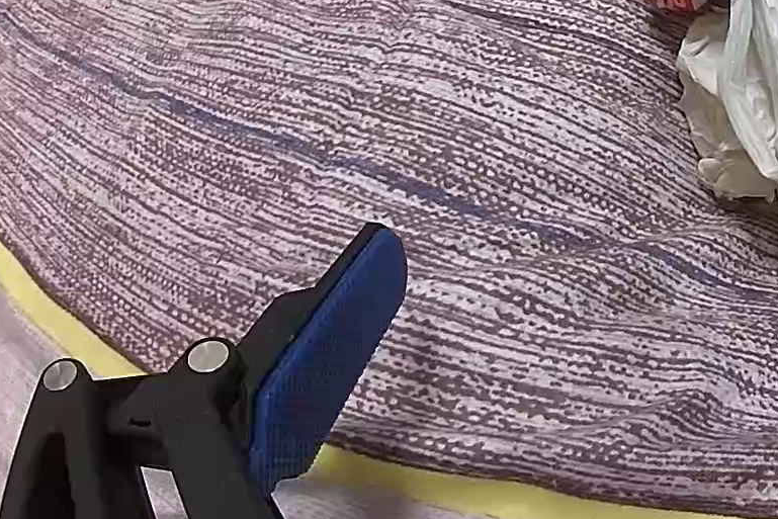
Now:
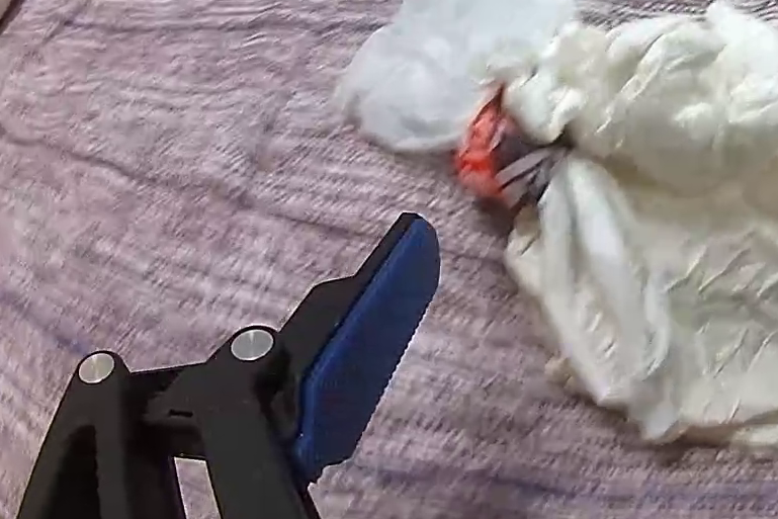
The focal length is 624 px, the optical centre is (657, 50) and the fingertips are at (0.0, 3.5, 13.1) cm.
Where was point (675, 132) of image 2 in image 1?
out of view
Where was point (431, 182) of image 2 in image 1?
out of view
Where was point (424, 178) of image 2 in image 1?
out of view
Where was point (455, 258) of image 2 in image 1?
[628, 57]
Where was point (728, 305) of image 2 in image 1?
out of view
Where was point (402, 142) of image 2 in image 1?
out of view
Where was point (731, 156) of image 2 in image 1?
out of view
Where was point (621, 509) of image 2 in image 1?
[758, 302]
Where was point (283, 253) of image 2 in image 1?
[461, 33]
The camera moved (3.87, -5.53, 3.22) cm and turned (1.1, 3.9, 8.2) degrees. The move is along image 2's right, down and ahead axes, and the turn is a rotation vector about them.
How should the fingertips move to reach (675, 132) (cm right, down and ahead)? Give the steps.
Same point in image 1: out of view, so can't triangulate
Depth by eye ~ 15.5 cm
Right of the camera = (x - centre x) * depth / focal length = (675 - 657) * 15.5 / 624 = 0.4 cm
Down from the camera = (y - centre y) * depth / focal length = (132 - 50) * 15.5 / 624 = 2.0 cm
Offset = (right, down, depth) - fingertips = (0.4, 2.0, 15.5) - (0.0, 3.5, 13.1) = (0.4, -1.5, 2.4) cm
Is that point where the fingertips would close? no
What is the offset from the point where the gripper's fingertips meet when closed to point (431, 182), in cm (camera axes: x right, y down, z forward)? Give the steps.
Same point in image 1: out of view, so can't triangulate
Depth by eye ~ 19.1 cm
Right of the camera ~ -7.4 cm
Down from the camera ~ 4.3 cm
Offset = (right, down, depth) - fingertips = (-7.4, 4.3, 19.1) - (0.0, 3.5, 13.1) = (-7.4, 0.8, 6.0) cm
Is that point where the fingertips would close? no
